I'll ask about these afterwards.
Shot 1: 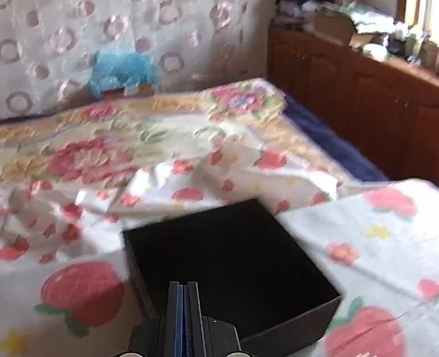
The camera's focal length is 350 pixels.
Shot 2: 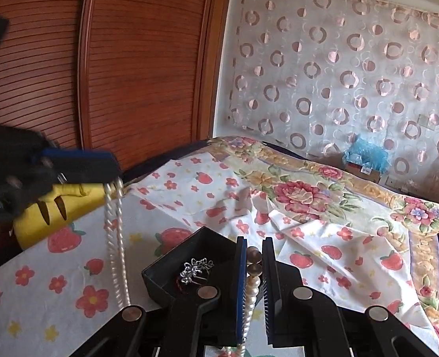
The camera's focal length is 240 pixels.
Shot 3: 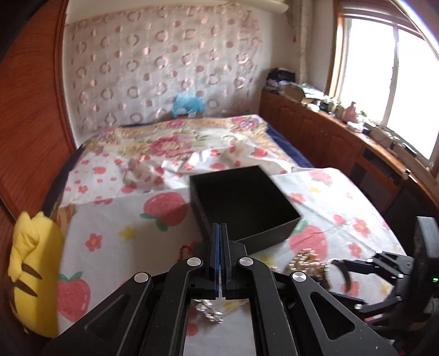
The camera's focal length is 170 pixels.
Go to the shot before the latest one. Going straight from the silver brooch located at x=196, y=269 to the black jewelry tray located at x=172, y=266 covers 4.0 centimetres.
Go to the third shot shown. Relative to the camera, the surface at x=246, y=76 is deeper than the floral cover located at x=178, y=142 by 70.0 centimetres.
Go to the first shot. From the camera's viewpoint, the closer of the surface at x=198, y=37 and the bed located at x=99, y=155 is the bed located at x=99, y=155.
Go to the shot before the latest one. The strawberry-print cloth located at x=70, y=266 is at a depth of 33.1 centimetres.
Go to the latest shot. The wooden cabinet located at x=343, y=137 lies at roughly 106.0 centimetres from the camera.
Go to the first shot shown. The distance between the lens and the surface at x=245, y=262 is 30.9 centimetres.
